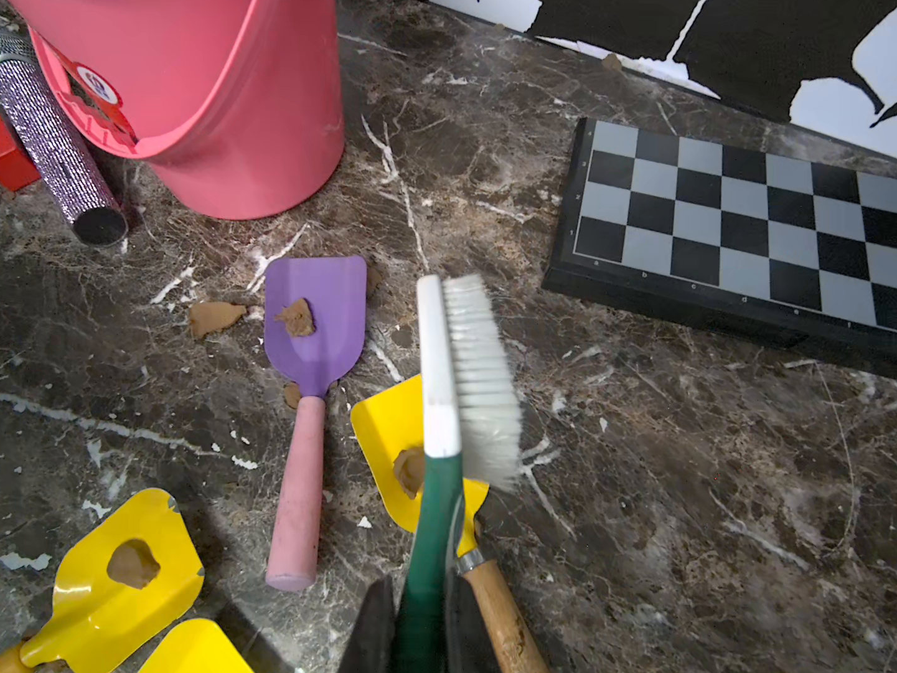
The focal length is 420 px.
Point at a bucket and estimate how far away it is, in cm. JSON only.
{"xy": [205, 63], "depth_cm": 22.1}
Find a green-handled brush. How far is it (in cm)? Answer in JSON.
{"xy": [471, 403], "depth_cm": 12.1}
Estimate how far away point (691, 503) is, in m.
0.256
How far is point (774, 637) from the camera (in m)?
0.230
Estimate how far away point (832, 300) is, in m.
0.274
